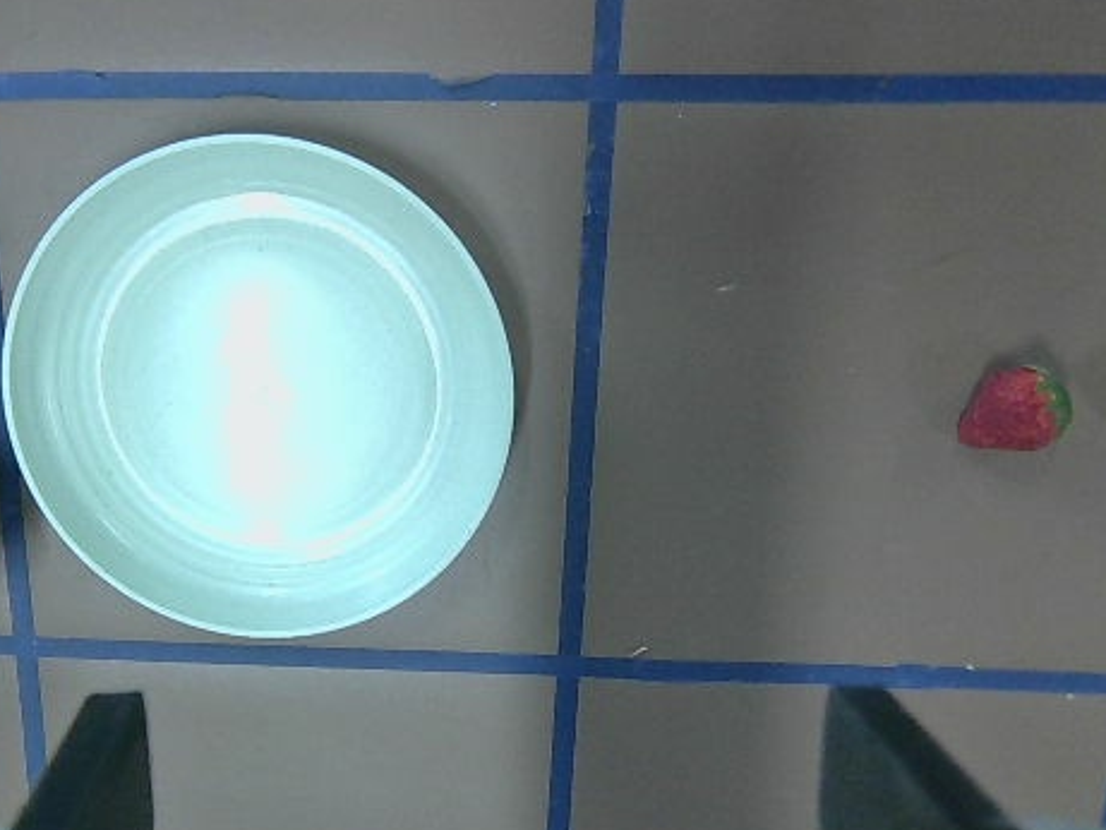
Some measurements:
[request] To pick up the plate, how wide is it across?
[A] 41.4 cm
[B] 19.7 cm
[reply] B
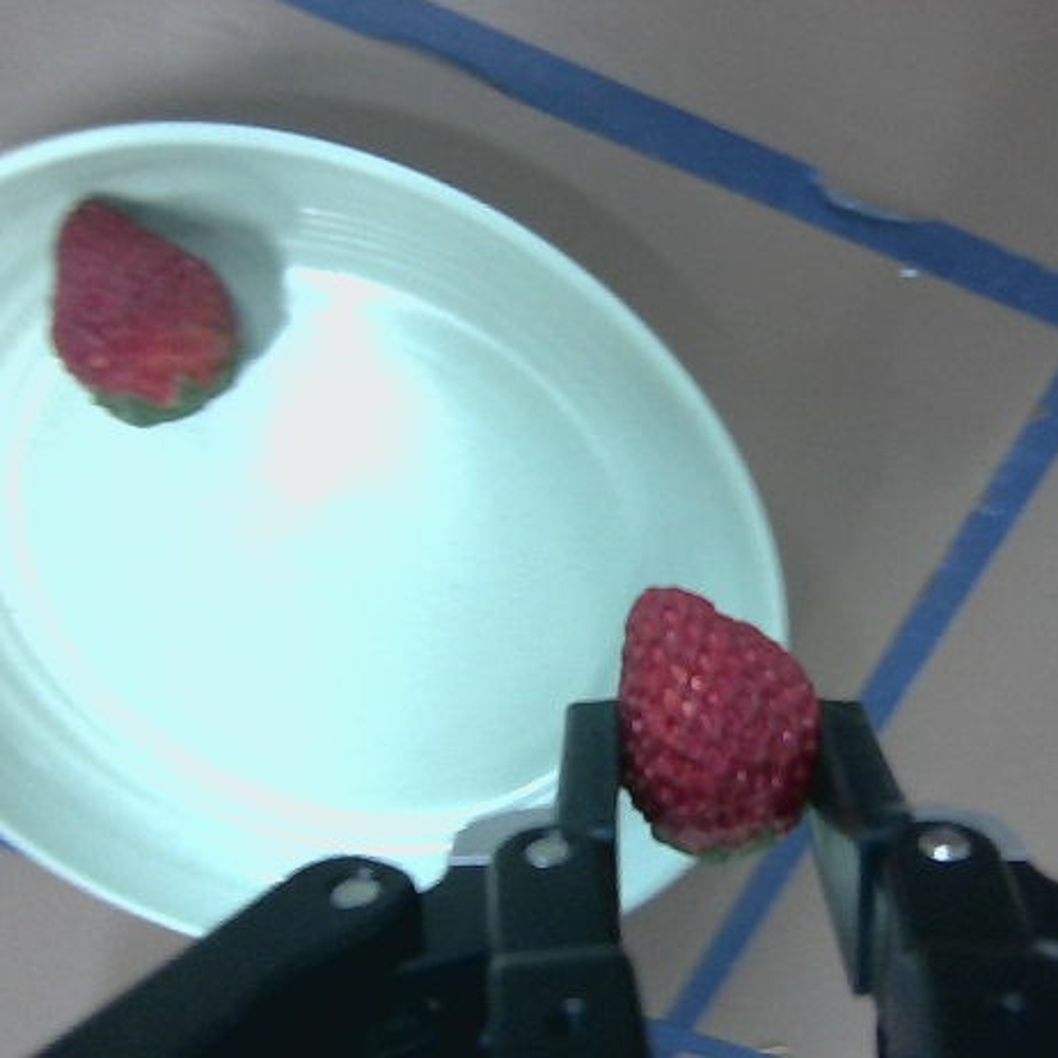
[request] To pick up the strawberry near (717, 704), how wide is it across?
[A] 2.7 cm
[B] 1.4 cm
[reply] A
